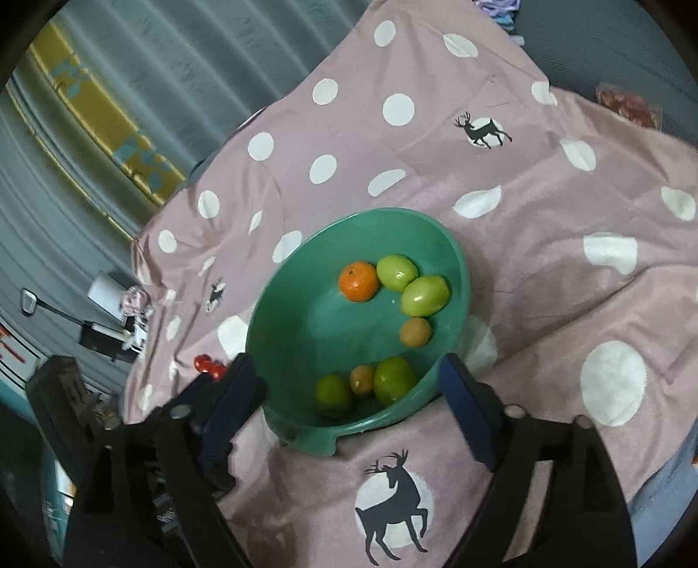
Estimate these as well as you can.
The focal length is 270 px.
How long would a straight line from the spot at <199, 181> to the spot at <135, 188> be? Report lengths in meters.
I'd say 0.64 m.

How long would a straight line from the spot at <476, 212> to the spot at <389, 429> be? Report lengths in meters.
I'd say 0.24 m.

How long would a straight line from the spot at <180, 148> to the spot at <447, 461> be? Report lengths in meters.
I'd say 1.17 m.

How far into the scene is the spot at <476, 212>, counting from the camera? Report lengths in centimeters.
It's roughly 27 cm from the lens.

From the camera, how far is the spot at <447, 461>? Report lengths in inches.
6 in, roughly.

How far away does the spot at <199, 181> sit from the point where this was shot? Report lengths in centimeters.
57 cm, roughly.

